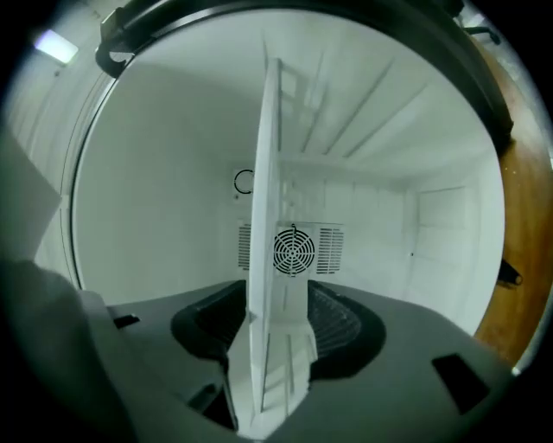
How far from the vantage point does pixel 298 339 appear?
0.209m

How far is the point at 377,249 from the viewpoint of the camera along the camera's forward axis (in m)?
0.229

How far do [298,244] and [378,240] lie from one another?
171 millimetres

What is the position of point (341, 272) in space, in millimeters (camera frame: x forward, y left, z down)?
(234, -130, 104)

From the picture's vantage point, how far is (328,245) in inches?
9.24

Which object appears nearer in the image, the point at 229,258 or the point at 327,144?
the point at 327,144

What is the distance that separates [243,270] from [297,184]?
0.195m

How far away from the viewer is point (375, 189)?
22.6cm

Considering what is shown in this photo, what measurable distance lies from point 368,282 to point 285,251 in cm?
19.7

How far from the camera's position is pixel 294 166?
233mm

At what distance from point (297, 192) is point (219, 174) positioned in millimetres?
149

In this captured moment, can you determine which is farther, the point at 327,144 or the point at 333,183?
the point at 333,183

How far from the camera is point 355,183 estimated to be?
22.9 centimetres

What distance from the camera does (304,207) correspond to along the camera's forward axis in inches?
9.27

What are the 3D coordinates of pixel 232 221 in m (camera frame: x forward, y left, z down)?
(0.241, 0.084, 0.004)

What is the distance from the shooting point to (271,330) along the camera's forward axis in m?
0.224

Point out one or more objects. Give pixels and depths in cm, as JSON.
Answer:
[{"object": "round fan vent", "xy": [294, 252], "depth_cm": 23.6}]
